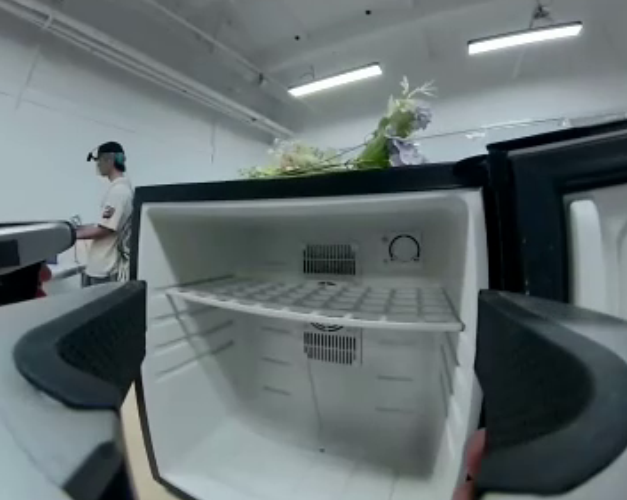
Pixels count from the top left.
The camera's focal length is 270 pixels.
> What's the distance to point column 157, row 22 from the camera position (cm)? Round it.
224 centimetres.
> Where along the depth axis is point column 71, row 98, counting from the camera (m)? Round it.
About 1.95 metres from the camera.
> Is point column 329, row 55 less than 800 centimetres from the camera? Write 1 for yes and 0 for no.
1
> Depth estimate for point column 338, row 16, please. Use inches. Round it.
I'd say 104 inches.
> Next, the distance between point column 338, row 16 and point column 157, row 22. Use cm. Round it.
It's about 242 centimetres.
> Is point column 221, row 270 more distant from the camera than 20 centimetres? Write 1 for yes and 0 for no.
1
